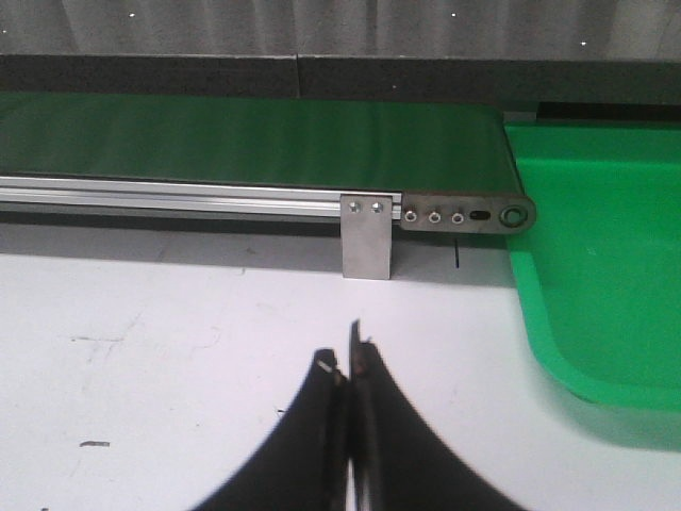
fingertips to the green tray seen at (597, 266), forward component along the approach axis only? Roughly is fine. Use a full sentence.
Along the tool axis, the green tray seen at (597, 266) sits beyond the tool tip by 10 in.
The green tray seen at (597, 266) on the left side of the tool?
no
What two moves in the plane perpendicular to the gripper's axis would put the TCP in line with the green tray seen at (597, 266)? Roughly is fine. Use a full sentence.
Aligning the claw with the green tray seen at (597, 266) in the gripper frame takes 7 in to the right and 3 in down.
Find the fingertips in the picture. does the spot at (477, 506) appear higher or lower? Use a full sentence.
In the picture, the spot at (477, 506) appears lower than the fingertips.
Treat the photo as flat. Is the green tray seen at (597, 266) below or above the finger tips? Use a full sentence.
In the photo, the green tray seen at (597, 266) is above the finger tips.
